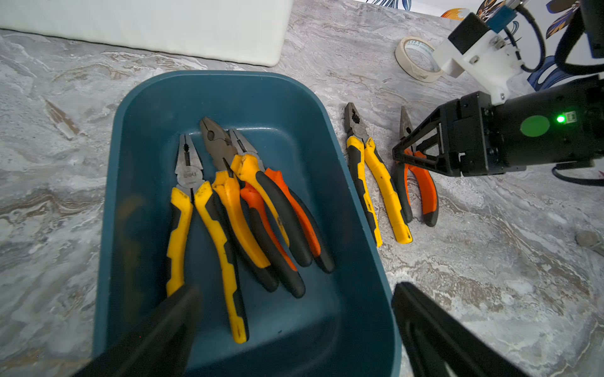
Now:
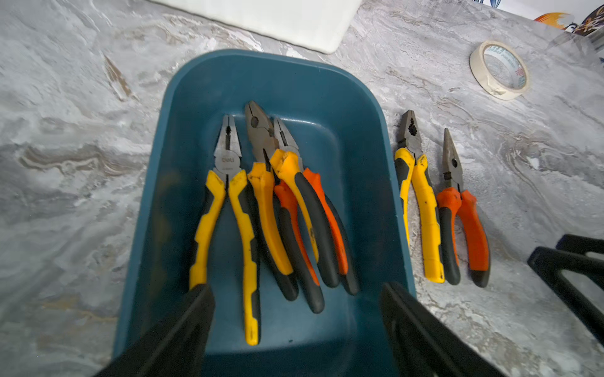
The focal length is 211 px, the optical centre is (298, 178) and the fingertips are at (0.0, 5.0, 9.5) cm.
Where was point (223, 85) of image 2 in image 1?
[174, 107]
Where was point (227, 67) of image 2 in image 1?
[173, 89]
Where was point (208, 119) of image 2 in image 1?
[164, 141]
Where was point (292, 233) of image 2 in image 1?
[263, 229]
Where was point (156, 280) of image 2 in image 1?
[130, 304]
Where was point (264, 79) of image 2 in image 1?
[212, 95]
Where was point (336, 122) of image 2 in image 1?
[288, 123]
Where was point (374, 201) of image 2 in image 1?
[332, 185]
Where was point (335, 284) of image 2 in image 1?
[308, 262]
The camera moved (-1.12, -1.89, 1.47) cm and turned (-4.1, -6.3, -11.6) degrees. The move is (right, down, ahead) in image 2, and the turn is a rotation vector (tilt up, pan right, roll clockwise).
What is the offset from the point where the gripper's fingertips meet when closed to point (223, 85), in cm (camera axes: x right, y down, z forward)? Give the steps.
In image 1: (174, 107)
Lens distortion: small, but non-square pixels can throw off triangulation
Estimated depth ≈ 18.1 cm
Right of the camera ≈ -6.4 cm
Down from the camera ≈ -7.4 cm
Offset = (right, down, depth) - fingertips = (-6.4, -7.4, 18.1) - (0.0, 5.0, 9.5) = (-6.4, -12.4, 8.6) cm
Would closing now pinch that exact spot? no
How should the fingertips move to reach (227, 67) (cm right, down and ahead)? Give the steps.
In image 1: (173, 89)
Lens distortion: small, but non-square pixels can throw off triangulation
Estimated depth ≈ 16.8 cm
Right of the camera ≈ -5.6 cm
Down from the camera ≈ -8.3 cm
Offset = (right, down, depth) - fingertips = (-5.6, -8.3, 16.8) - (0.0, 5.0, 9.5) = (-5.6, -13.3, 7.3) cm
Would closing now pinch that exact spot? no
